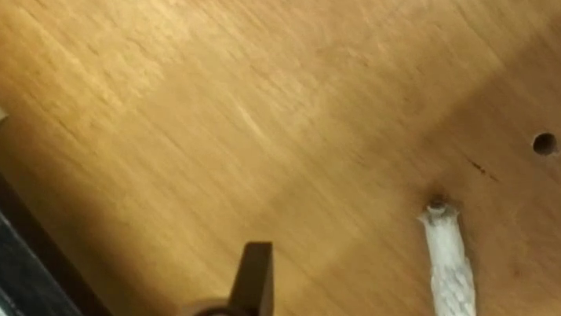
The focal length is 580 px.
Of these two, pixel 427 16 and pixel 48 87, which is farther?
pixel 48 87

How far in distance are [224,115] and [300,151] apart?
35 millimetres

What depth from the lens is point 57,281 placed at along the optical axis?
21.4 cm

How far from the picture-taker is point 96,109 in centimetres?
25.5

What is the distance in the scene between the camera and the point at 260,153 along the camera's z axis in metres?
0.248

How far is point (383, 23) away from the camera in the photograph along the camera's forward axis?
227mm

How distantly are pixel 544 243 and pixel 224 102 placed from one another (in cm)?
14.9

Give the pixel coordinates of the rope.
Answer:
(451, 301)

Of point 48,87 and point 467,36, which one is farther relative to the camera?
point 48,87

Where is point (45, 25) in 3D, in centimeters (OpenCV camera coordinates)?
(-9.5, -5.3, 24.8)

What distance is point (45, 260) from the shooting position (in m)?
0.214

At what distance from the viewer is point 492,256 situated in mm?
243

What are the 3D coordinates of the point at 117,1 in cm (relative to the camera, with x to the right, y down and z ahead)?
(-6.4, -6.2, 24.0)

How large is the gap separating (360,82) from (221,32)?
0.193ft

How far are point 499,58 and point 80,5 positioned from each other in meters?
0.168

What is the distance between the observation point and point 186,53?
24.2 cm

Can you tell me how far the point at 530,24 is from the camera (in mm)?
216

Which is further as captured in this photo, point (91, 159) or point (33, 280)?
point (91, 159)
